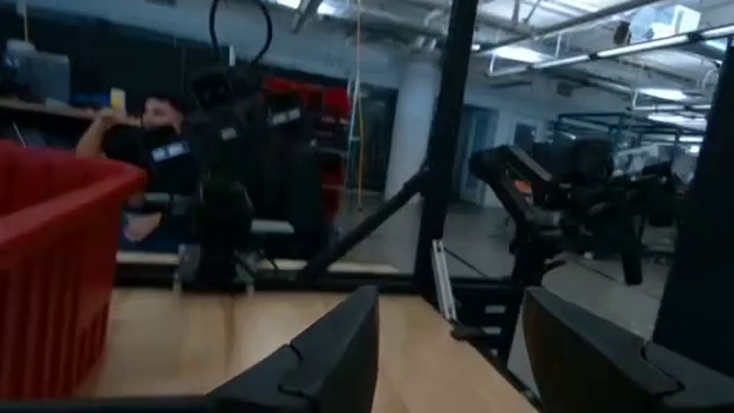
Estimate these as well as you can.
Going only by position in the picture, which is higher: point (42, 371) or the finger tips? The finger tips.
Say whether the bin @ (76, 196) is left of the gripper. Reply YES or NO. YES.
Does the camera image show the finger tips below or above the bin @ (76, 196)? Below.
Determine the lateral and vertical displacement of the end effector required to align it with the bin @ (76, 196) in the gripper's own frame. 24.6 cm to the left / 2.5 cm down.
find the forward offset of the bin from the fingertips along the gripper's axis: 20.2 cm.
